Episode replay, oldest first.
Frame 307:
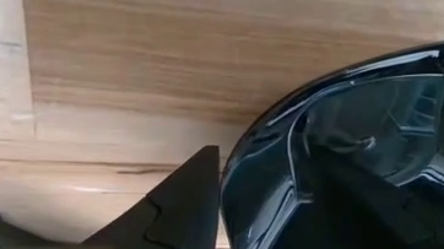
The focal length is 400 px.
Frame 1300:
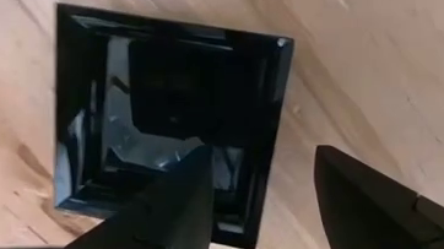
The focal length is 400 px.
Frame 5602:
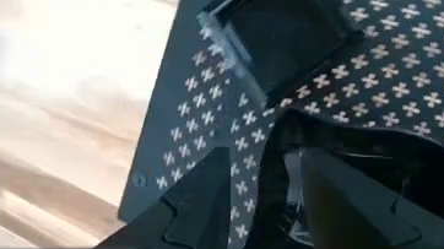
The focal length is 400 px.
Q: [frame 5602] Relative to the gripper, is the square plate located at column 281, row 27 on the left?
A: No
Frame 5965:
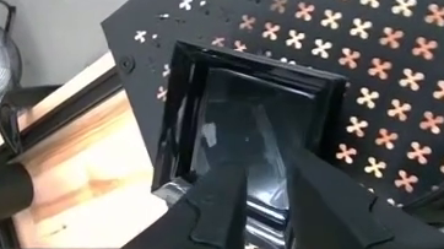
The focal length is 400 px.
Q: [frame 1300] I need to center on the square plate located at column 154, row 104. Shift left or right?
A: Left
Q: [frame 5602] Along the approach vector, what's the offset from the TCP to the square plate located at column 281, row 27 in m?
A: 0.110 meters
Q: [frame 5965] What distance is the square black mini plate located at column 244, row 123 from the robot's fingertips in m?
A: 0.044 meters
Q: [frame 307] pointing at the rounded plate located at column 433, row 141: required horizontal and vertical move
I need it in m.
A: 0.045 meters right and 0.005 meters up
